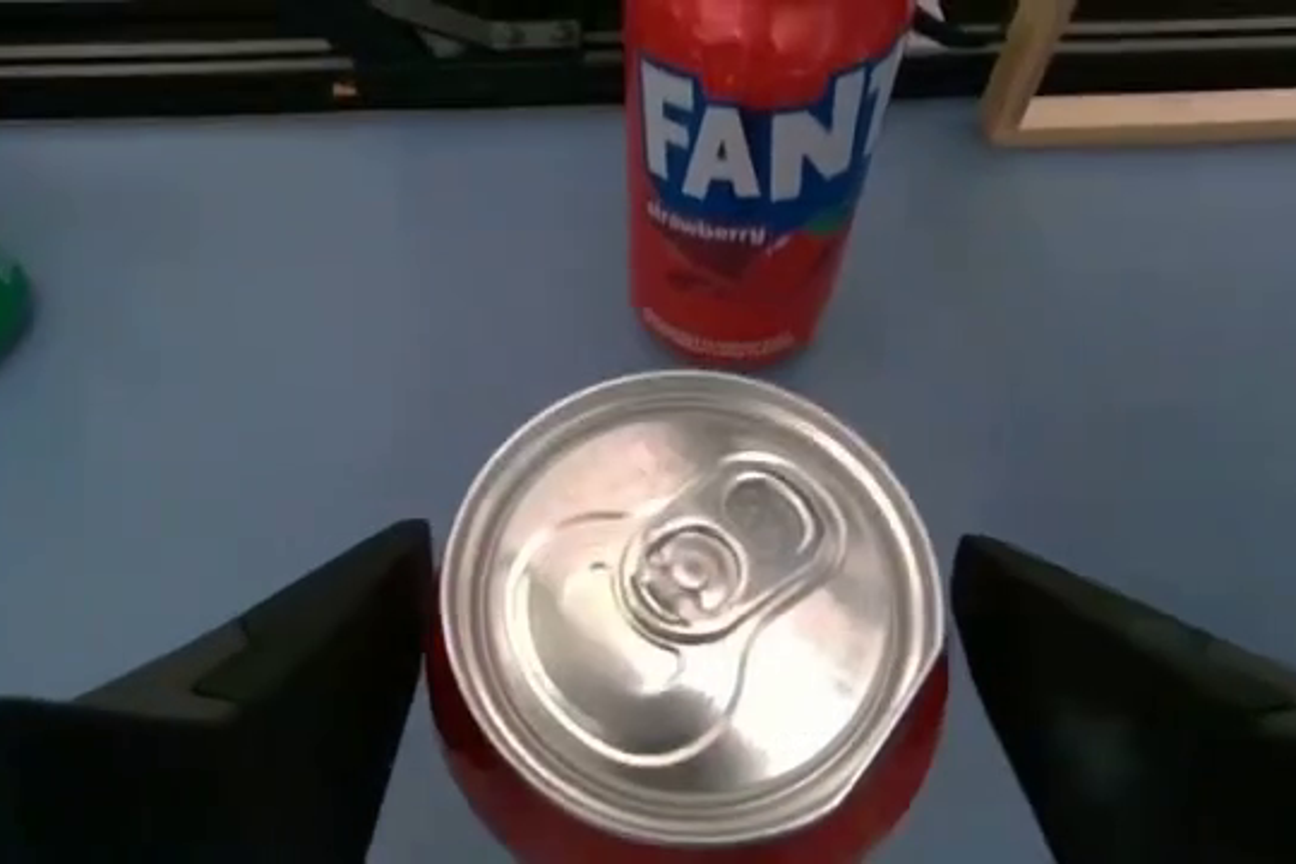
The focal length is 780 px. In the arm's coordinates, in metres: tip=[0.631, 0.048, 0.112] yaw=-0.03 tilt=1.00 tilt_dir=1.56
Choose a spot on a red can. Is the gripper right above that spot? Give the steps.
Red can: at (680, 589)
Where the gripper would land: (705, 567)
Offset right in the image ≈ -0.004 m
Offset up in the image ≈ -0.012 m
Image right, in the arm's axes = (cos(yaw), sin(yaw)) = (cos(-0.03), sin(-0.03)) = (1.000, -0.030)
Image up, in the arm's axes = (-sin(yaw), cos(yaw)) = (0.030, 1.000)
Move = offset right × image right + offset up × image up = -0.004 × (1.000, -0.030) + (-0.012) × (0.030, 1.000) = (-0.004, -0.012) m
Goal = tip + move = (0.631, 0.048) + (-0.004, -0.012) = (0.627, 0.036) m
Length of the move = √((-0.004)² + (-0.012)²) = 0.013 m
Lined up (within 0.02 m)? 0.013 < 0.02, so yes
